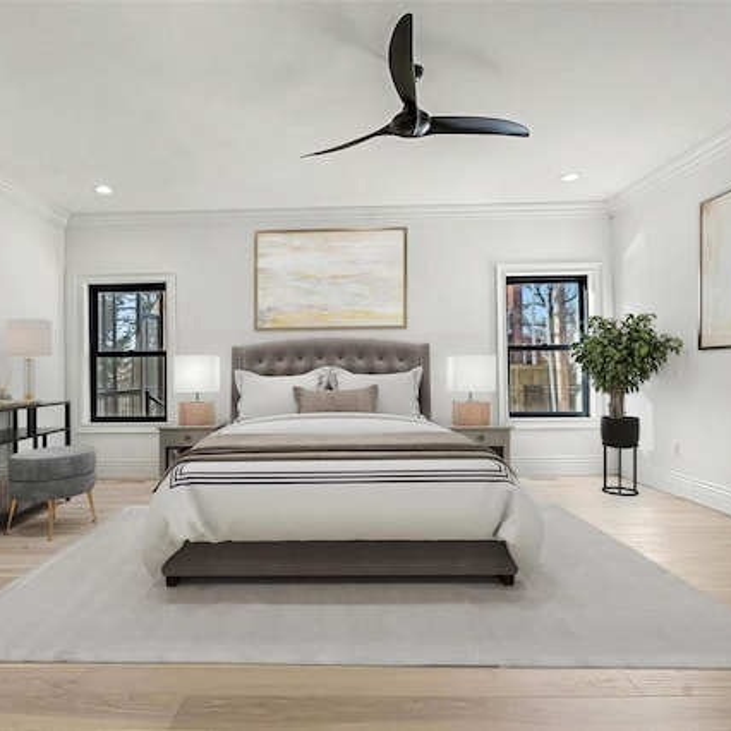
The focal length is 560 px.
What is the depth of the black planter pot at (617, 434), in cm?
453.9
